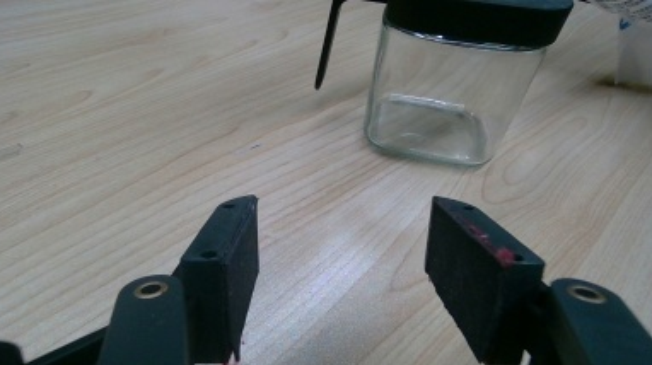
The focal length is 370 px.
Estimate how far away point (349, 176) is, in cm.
19.1
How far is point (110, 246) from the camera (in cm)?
15.3
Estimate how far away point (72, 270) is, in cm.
14.4
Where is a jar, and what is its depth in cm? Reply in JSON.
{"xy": [441, 98], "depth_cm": 17.4}
